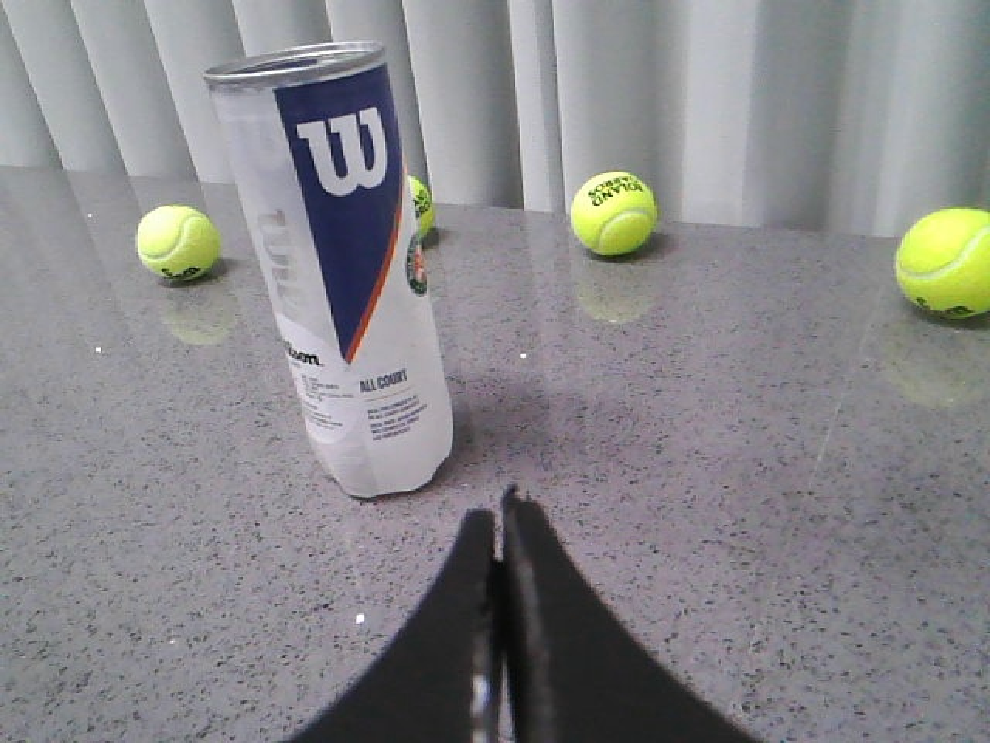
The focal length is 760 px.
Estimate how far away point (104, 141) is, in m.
1.060
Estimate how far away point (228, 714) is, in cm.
28.9
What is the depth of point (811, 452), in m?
0.382
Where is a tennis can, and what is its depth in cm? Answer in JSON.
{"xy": [307, 112], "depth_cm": 28.4}
